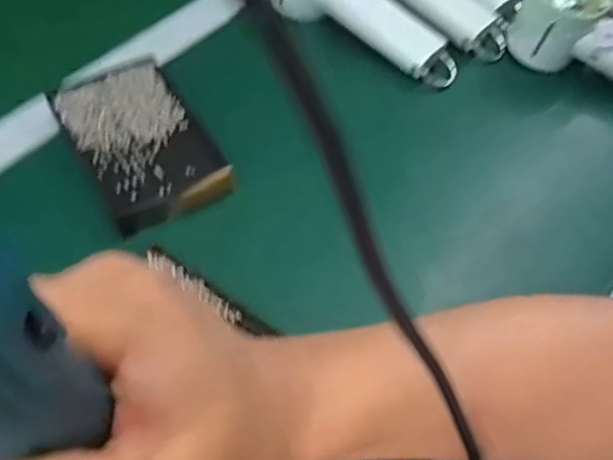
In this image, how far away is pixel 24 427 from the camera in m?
0.123

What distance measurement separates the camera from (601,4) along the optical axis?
0.472 meters

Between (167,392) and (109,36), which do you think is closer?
(167,392)

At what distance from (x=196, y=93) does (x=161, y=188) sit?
201mm

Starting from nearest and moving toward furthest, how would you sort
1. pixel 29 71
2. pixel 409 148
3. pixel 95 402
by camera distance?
pixel 95 402, pixel 409 148, pixel 29 71

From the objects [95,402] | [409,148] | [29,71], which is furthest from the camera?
[29,71]

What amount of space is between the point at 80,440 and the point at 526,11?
48.7 centimetres

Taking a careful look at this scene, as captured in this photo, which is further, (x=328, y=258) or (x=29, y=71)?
(x=29, y=71)

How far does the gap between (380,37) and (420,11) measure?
5.3 centimetres

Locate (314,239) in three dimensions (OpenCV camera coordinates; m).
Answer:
(0.009, 0.011, 0.606)

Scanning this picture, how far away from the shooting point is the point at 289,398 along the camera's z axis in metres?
0.190

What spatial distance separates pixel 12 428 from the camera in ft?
0.396

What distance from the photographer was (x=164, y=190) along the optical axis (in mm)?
411

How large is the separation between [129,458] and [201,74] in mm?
492

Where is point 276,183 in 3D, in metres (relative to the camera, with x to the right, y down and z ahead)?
(-0.030, -0.047, 0.605)

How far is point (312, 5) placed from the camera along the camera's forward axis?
52.7 cm

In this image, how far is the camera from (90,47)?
0.806m

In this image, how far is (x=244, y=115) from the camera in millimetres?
596

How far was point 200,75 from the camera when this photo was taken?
580 mm

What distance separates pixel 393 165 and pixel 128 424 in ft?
1.524

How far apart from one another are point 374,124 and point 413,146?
1.73 inches

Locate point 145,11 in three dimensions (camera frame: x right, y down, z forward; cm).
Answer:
(-22.2, -30.0, 82.7)

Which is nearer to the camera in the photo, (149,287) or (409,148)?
(149,287)
